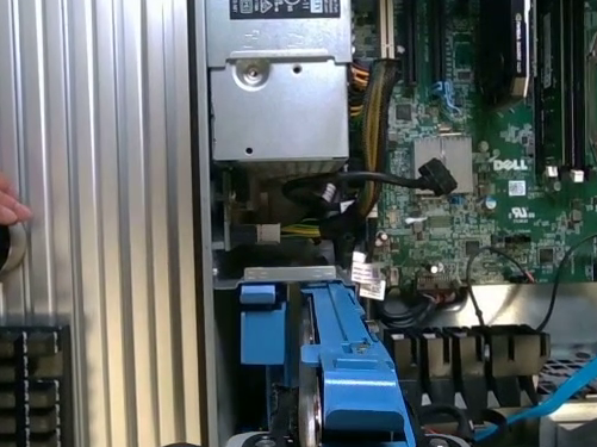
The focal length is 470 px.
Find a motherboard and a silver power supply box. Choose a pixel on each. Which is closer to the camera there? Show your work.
Motherboard: pixel (555, 128), depth ~ 33.9 cm
Silver power supply box: pixel (277, 12), depth ~ 21.3 cm
Comparison: 21.3 < 33.9
Closer to the camera: silver power supply box
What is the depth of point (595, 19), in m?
0.36
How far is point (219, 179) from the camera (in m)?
0.23
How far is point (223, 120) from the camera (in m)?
0.22
